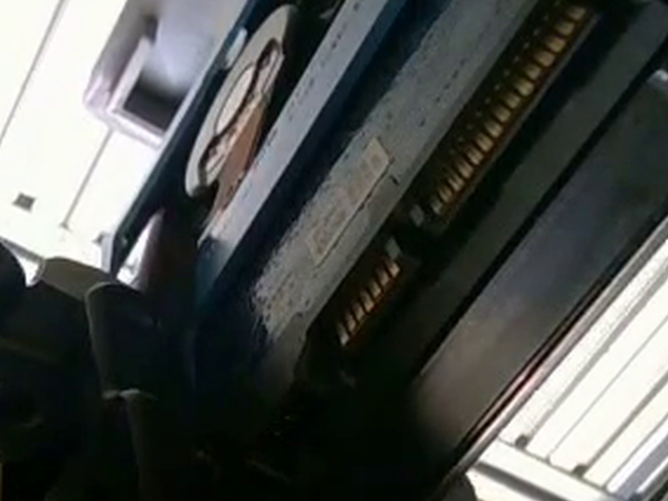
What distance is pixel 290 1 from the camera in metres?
0.166

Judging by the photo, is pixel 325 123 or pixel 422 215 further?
pixel 325 123

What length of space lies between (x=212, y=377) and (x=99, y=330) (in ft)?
0.054

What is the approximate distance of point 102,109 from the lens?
38.2cm

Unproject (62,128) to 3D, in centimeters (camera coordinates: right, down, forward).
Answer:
(-11.6, -5.2, 39.2)

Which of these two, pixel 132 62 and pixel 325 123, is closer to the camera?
pixel 325 123

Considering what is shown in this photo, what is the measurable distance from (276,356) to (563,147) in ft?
0.123

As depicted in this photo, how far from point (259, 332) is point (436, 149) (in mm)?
31

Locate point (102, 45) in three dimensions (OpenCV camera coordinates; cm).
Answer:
(-9.5, -8.3, 38.2)

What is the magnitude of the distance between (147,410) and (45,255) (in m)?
0.341

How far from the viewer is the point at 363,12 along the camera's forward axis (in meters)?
0.121

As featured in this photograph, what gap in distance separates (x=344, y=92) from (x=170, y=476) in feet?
0.184

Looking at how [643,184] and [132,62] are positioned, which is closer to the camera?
[643,184]

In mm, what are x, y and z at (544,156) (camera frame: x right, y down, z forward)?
(20, -9, 93)

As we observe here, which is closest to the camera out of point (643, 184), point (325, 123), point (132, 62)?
point (643, 184)

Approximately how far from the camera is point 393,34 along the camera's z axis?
0.381ft

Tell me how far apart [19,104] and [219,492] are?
1.096 ft

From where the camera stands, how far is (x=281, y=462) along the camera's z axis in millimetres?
103

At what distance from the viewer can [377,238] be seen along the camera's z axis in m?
0.100

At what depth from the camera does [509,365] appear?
0.314 ft

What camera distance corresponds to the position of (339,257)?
10.4 cm

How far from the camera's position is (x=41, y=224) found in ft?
1.330

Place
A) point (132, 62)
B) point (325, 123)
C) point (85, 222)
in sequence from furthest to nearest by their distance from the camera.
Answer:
point (85, 222)
point (132, 62)
point (325, 123)
